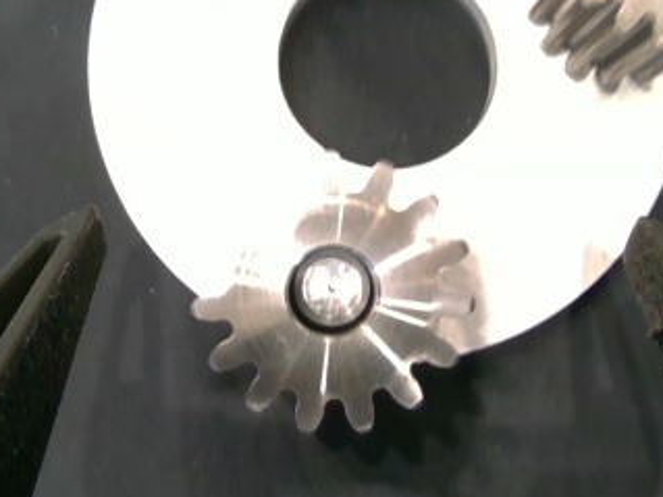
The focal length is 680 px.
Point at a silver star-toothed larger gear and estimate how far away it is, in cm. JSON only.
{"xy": [343, 304], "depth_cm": 11.9}
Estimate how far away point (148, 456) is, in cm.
16.0
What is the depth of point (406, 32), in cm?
16.6
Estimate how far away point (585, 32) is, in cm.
14.2
